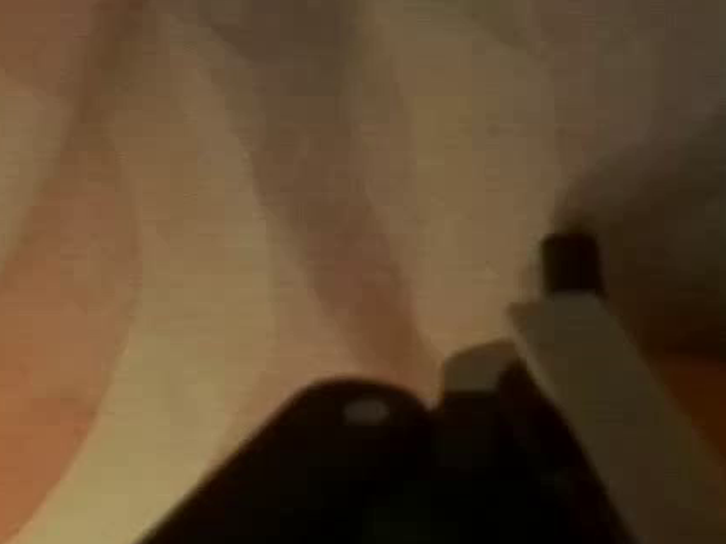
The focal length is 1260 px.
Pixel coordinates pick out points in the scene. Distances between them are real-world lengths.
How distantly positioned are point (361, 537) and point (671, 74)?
2.53 inches

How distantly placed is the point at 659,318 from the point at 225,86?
6.1 cm

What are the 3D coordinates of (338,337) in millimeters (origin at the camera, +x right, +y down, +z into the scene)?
(-3, 8, 168)

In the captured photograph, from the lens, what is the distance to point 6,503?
19.0cm

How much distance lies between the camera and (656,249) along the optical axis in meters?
0.15

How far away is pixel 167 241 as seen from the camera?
0.549 feet

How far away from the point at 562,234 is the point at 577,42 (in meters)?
0.03

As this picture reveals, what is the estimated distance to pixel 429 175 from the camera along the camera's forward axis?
0.512 feet

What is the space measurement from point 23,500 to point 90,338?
29 millimetres

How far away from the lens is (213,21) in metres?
0.15

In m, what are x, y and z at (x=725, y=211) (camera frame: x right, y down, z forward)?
(0.044, -0.007, 0.150)

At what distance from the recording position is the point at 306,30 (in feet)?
0.49

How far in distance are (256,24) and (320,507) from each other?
67 mm

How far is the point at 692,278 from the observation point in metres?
0.15

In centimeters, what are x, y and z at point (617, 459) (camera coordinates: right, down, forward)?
(2.1, 1.5, 10.3)

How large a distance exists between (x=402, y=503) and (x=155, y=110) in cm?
6.7

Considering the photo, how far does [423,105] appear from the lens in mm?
152

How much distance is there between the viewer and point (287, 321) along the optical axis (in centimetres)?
16.9
